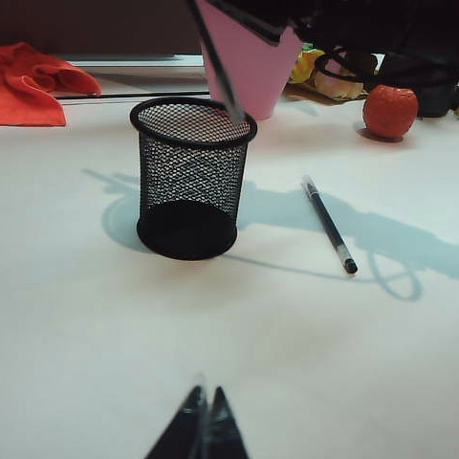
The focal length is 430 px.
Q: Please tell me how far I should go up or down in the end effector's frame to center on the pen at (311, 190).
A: down by 0.100 m
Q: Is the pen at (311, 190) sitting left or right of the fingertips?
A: right
